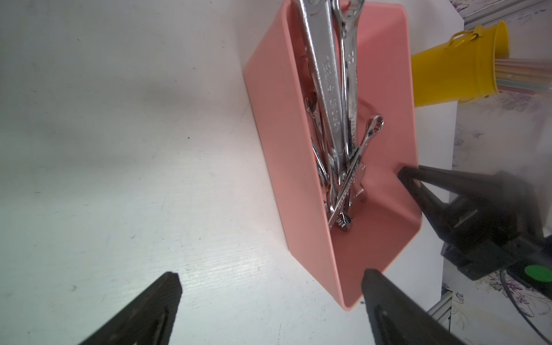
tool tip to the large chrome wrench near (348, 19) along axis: 0.117 metres
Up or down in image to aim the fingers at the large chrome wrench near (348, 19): up
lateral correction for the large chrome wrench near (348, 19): 0.057 metres to the right
